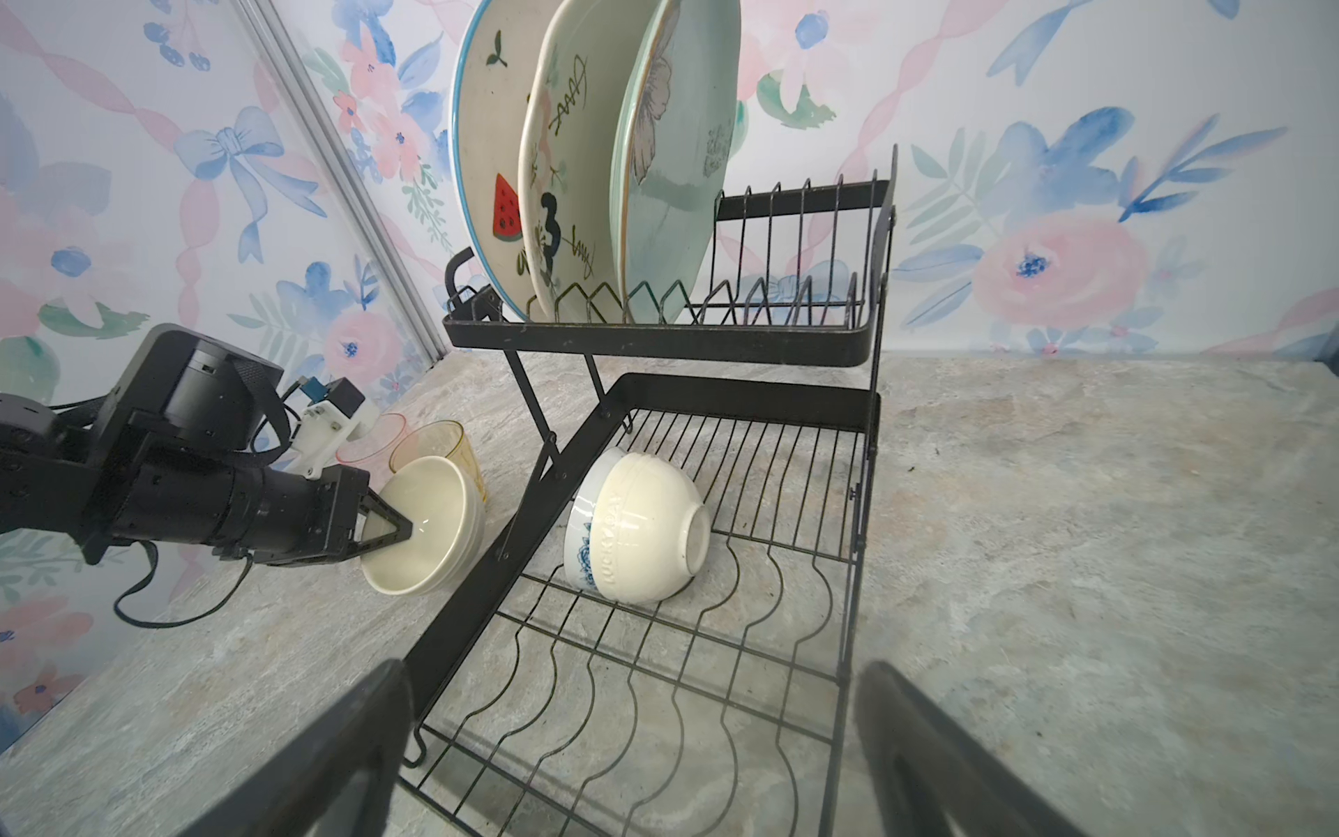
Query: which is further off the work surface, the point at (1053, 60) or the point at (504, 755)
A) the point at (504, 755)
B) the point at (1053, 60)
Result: B)
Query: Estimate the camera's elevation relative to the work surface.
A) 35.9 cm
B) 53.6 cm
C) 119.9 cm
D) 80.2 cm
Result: A)
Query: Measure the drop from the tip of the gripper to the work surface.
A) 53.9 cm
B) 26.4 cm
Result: B)
